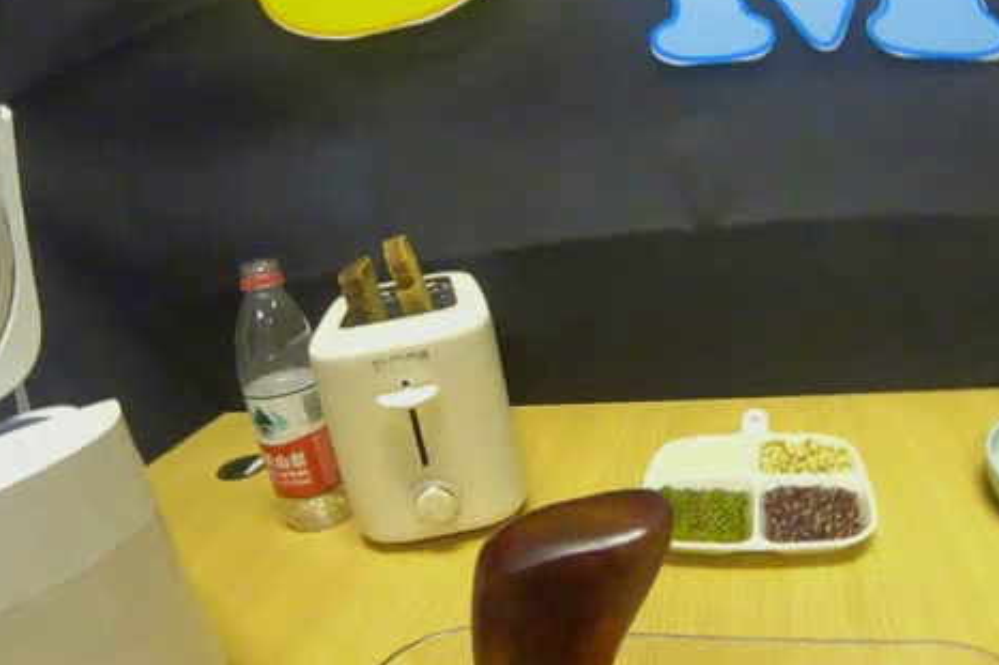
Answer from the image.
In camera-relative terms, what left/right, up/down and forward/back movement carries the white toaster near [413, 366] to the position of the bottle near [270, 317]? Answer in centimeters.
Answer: left by 11.9 centimetres / up by 4.5 centimetres / forward by 3.5 centimetres
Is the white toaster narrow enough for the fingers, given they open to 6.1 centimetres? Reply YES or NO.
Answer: NO
